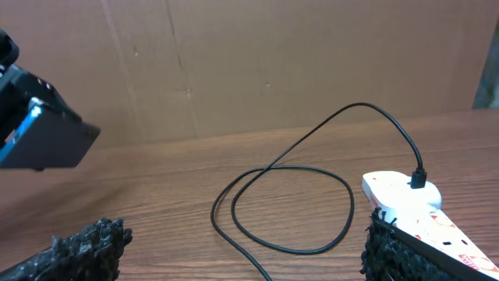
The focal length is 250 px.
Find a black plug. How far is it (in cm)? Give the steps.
Location: (418, 179)
Opposite edges: (416, 188), (421, 167)
Apparent size = √((421 - 416)² + (188 - 167)²) = 22 px
Real size ≈ 2.4 cm
Distance = focal length · real size / apparent size = 250 · 2.4 / 22 = 27.3 cm
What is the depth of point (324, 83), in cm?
57.7
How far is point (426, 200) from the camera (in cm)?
27.3
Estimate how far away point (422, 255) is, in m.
0.067
